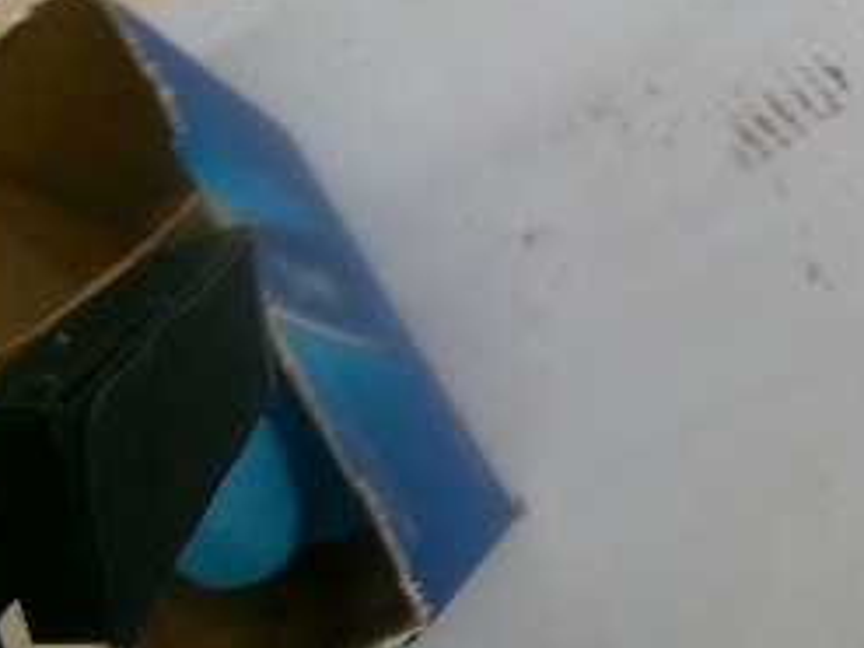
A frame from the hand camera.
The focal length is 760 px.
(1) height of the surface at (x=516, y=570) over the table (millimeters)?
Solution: ~0mm
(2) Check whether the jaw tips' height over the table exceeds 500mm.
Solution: no
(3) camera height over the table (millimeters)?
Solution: ~393mm
